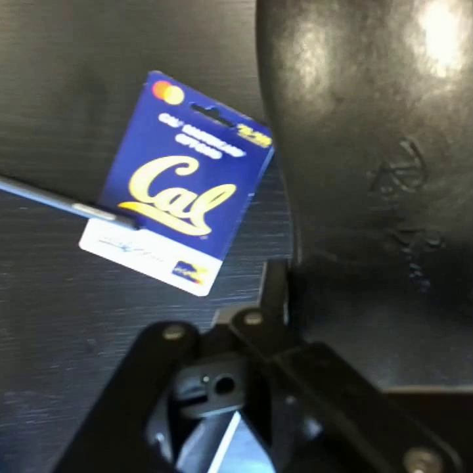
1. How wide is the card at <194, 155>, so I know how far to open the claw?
9.4 cm
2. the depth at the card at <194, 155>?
33.3 cm
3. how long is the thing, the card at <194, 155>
13.4 cm
